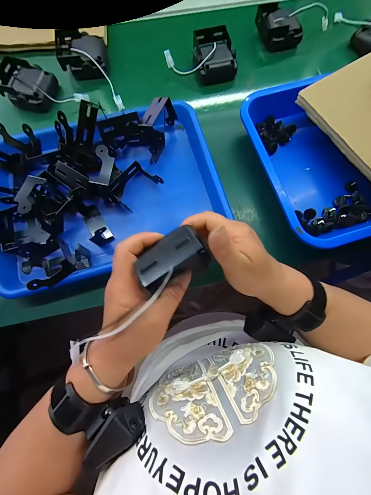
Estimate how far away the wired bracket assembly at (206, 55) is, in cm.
42.2
